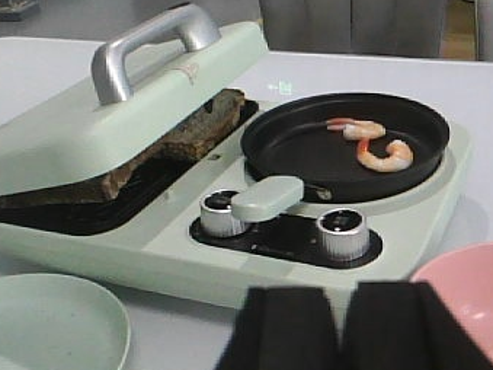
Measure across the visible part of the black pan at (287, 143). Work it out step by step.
Real size ≈ 15.6 cm
Edges: (242, 147), (444, 147)
Size in pixels = 444 - 242 = 202 px
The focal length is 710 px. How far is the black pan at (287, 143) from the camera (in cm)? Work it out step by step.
Distance from the camera = focal length · real size / size in pixels = 710 · 15.6 / 202 = 54.8 cm
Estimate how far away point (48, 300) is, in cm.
50.4
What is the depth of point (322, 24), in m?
1.859
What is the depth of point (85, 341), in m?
0.466
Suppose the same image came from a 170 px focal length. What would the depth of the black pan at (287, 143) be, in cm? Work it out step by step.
Distance from the camera = focal length · real size / size in pixels = 170 · 15.6 / 202 = 13.1 cm
